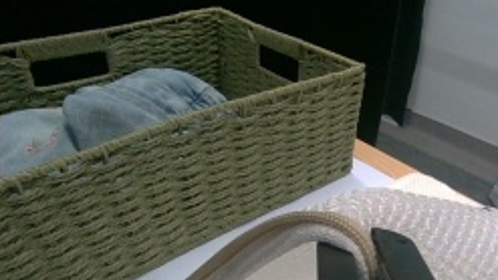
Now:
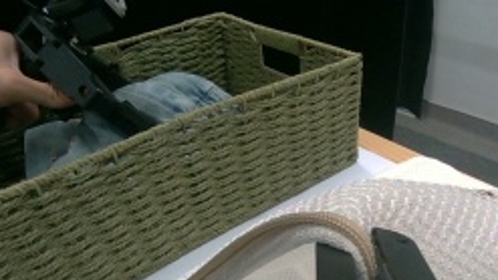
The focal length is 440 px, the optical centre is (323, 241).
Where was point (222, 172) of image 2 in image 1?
[216, 176]
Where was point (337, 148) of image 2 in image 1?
[333, 158]
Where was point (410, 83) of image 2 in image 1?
[395, 91]
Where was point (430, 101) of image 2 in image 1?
[413, 111]
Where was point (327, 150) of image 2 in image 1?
[322, 159]
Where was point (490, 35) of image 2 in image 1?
[477, 50]
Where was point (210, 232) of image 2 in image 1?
[198, 238]
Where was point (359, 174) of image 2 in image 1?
[354, 185]
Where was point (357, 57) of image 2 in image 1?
[361, 67]
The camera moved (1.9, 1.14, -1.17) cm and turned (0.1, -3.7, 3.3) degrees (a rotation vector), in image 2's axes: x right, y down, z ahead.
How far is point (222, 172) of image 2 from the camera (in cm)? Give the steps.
Same point in image 1: (216, 176)
Lens distortion: small
Corrected for the turn = (216, 176) rotated by (-0.1, 3.7, -3.3) degrees = (242, 183)
Disparity in x = 242 - 222 = 20 px
Pixels from centre = 242 - 323 = -81 px
Depth = (focal length · move right - pixels from centre · move ahead) / disparity = (440 · 1.9 - (-81) · (-1.17)) / 20 = (836 - 94.77) / 20 = 741.23 / 20 = 37.1 cm
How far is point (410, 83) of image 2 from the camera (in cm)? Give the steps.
Same point in image 1: (395, 91)
Lens distortion: small
Corrected for the turn = (395, 91) rotated by (-0.1, 3.7, -3.3) degrees = (416, 85)
Disparity in x = 416 - 410 = 6 px, too small to triangulate
Estimated depth ≈ 173.1 cm
